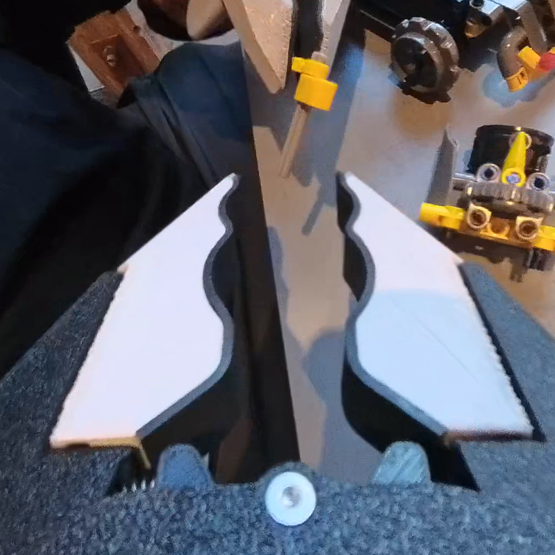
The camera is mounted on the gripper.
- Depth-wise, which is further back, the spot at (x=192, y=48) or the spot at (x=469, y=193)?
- The spot at (x=192, y=48)
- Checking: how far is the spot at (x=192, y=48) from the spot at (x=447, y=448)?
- 17.1 inches
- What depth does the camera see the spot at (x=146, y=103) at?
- 15.2 inches
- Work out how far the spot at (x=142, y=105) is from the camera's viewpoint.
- 15.3 inches
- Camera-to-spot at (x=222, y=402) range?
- 3.0 inches
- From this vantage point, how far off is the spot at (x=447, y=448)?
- 2.6 inches
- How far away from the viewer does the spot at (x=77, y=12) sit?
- 11.2 inches
